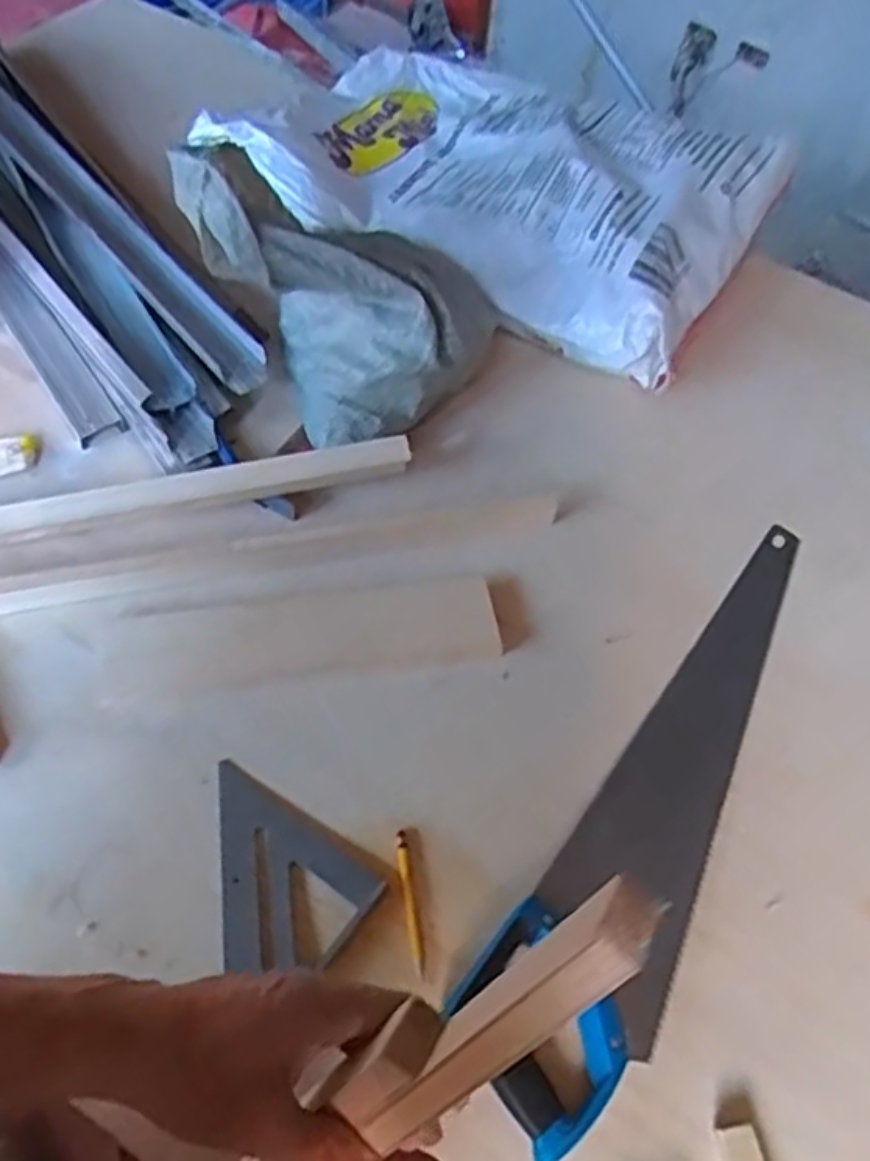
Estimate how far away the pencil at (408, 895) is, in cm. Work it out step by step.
Edge pixels: (400, 830), (420, 979)
Real size across the view ≈ 12.0 cm
Apparent size = √((420 - 400)² + (979 - 830)²) = 150 px
Focal length ≈ 900 px
Depth = focal length × real size / apparent size = 900 × 12.0 / 150 = 72.0 cm
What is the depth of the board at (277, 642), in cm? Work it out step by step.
Edge pixels: (104, 667), (494, 612)
Real size across the view ≈ 36.8 cm
Apparent size = √((494 - 104)² + (667 - 612)²) = 394 px
Depth = focal length × real size / apparent size = 900 × 36.8 / 394 = 84.1 cm
